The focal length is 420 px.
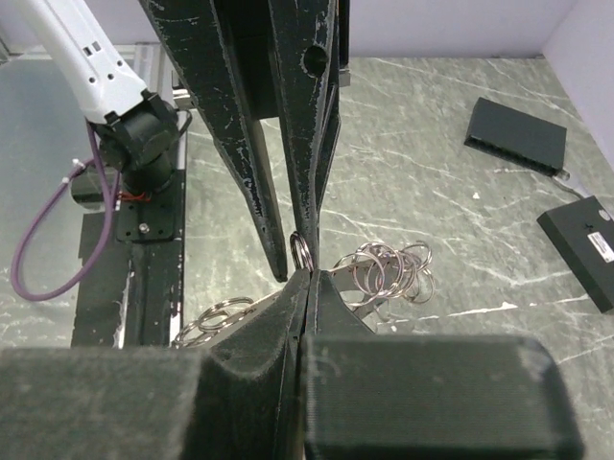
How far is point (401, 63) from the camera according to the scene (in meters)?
0.773

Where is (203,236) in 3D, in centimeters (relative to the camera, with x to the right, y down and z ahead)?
(-13.7, 0.8, 56.4)

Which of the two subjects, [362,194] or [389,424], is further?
[362,194]

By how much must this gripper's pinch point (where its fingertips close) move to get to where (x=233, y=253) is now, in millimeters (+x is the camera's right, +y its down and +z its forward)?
(-99, 13, 406)

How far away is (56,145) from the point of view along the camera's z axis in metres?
0.617

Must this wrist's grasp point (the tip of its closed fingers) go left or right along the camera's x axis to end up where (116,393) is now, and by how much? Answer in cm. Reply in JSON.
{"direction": "left", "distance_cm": 1.7}

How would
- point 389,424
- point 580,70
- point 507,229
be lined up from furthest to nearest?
point 580,70 > point 507,229 > point 389,424

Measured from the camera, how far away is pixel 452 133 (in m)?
0.693

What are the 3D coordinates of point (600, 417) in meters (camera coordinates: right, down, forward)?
(0.354, 0.227, 0.480)

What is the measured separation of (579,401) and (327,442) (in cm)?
59.9

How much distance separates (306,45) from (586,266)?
589 mm

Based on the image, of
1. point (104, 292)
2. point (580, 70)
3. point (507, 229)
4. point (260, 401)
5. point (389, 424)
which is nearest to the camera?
point (389, 424)

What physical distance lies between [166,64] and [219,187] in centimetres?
27.7

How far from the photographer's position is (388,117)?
701 millimetres

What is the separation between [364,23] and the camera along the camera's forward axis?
0.743m

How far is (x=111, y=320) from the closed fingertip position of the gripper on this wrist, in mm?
425

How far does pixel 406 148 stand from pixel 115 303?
47.6cm

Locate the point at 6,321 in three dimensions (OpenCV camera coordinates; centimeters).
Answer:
(-34.2, 10.4, 48.9)

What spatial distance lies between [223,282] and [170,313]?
0.072 meters

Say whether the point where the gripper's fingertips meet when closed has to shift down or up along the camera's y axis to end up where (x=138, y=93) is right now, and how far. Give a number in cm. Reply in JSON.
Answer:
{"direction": "up", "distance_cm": 16.9}

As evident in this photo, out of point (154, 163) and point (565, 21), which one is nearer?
point (154, 163)

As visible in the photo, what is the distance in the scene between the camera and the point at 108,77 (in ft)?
1.460

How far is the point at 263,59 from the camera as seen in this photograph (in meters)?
0.156

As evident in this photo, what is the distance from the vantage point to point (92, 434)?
1.21 inches

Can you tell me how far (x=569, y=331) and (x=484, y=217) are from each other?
0.192 meters

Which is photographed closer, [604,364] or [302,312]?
[302,312]

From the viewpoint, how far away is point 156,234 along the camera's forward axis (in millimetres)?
550
